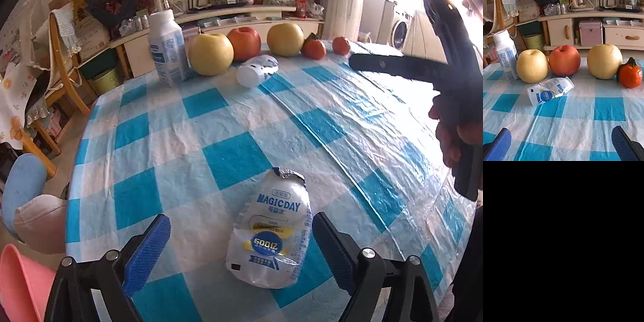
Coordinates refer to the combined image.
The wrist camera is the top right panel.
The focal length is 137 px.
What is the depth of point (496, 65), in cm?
46.1
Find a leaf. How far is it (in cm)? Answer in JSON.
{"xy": [630, 62], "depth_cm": 24.7}
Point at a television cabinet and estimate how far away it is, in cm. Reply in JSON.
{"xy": [618, 33], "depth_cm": 110.2}
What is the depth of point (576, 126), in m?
0.214
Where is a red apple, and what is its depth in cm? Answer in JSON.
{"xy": [564, 59], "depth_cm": 29.3}
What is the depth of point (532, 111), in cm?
25.4
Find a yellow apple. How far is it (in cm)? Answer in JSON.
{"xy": [532, 65], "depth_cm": 28.9}
